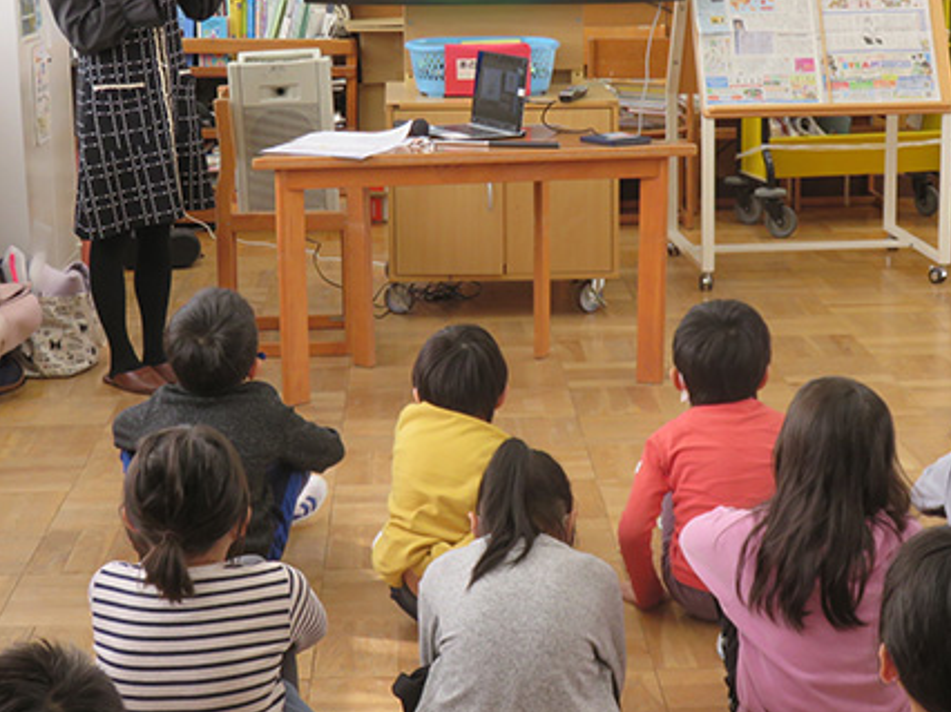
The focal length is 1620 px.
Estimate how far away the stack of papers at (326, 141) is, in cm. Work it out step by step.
Edge pixels: (260, 153), (407, 139)
Actual size ~ 37.1 cm
Size in pixels = sqrt((407 - 260)**2 + (153 - 139)**2) = 148 px
Depth = focal length * actual size / size in pixels = 1620 * 37.1 / 148 = 406.1 cm
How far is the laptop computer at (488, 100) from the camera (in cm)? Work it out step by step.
Edge pixels: (431, 129), (523, 129)
Actual size ~ 24.4 cm
Size in pixels = 523 - 431 = 92 px
Depth = focal length * actual size / size in pixels = 1620 * 24.4 / 92 = 429.7 cm
